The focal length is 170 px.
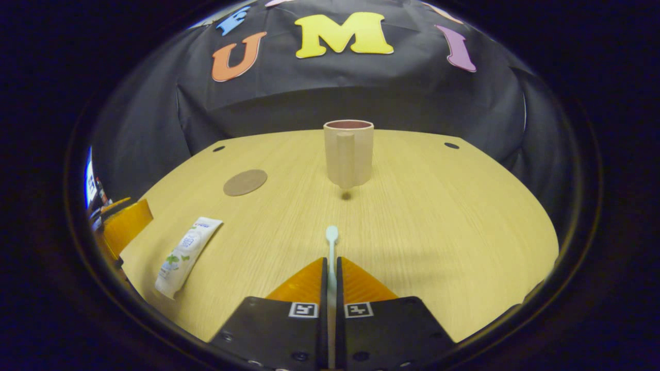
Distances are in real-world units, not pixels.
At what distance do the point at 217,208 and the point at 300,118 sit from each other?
1.624ft

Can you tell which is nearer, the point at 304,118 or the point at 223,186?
the point at 223,186

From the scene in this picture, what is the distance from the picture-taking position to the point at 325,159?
0.363m

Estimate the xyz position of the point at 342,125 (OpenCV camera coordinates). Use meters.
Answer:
(0.019, -0.128, 0.268)

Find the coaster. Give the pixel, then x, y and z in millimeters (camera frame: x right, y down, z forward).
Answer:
(245, 182), at (-176, -18, 302)

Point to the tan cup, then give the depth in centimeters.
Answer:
(348, 153), 21.3 centimeters

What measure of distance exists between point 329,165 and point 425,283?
239 millimetres

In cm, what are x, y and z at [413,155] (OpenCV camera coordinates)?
(20.5, -10.0, 37.0)

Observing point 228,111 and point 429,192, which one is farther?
point 228,111

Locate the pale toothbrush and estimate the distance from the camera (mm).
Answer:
(331, 242), 171 mm

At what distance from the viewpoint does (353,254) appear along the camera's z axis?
0.166 metres

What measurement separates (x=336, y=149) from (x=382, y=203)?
0.113 metres

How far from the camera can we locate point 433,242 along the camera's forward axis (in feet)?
0.540

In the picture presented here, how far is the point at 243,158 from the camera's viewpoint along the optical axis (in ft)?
1.346

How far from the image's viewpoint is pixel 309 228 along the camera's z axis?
202 mm

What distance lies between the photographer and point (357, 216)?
0.703ft

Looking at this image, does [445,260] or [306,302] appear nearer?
[306,302]

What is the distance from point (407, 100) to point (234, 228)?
0.653 metres

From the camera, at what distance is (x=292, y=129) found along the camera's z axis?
2.005 feet

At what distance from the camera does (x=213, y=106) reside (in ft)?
1.752
